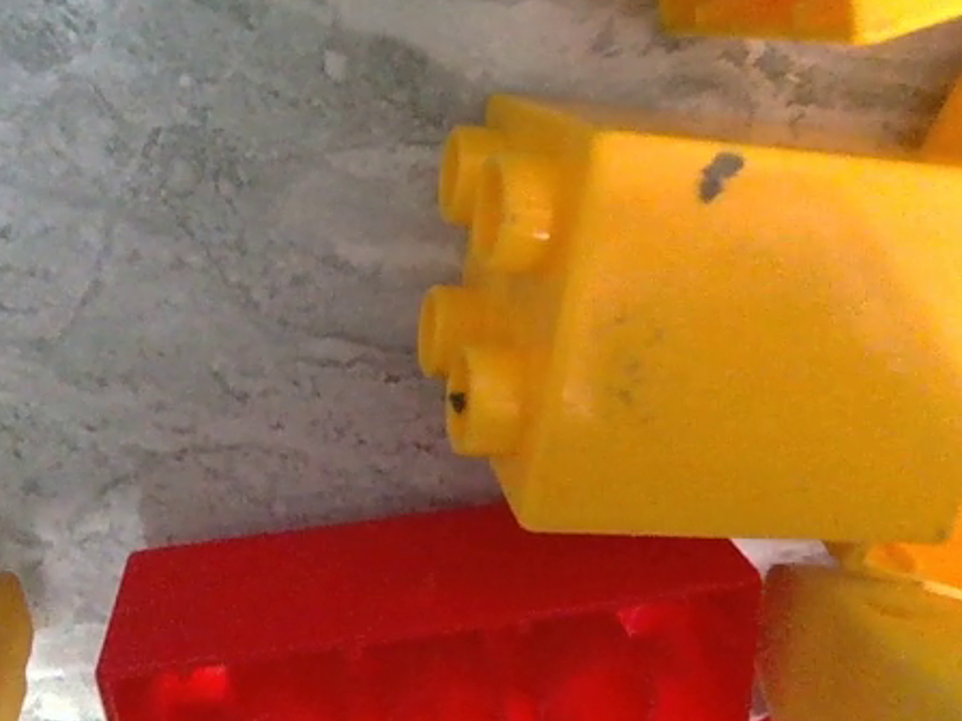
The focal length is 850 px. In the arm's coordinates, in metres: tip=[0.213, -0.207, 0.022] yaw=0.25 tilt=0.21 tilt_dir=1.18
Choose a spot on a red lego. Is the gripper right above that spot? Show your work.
Red lego: pixel (454, 661)
Spot straight below the gripper: (387, 616)
Offset right in the picture ~ 0.006 m
Offset up in the picture ~ 0.002 m
Picture right, in the arm's axes = (cos(yaw), sin(yaw)) = (cos(0.25), sin(0.25)) = (0.969, 0.247)
Picture up, in the arm's axes = (-sin(yaw), cos(yaw)) = (-0.247, 0.969)
Move = offset right * picture right + offset up * picture up = 0.006 * (0.969, 0.247) + 0.002 * (-0.247, 0.969) = (0.005, 0.003) m
Goal = tip + move = (0.213, -0.207) + (0.005, 0.003) = (0.218, -0.204) m
Length of the move = sqrt(0.005**2 + 0.003**2) = 0.006 m
Lined up (within 0.02 m)? 0.006 < 0.02, so yes
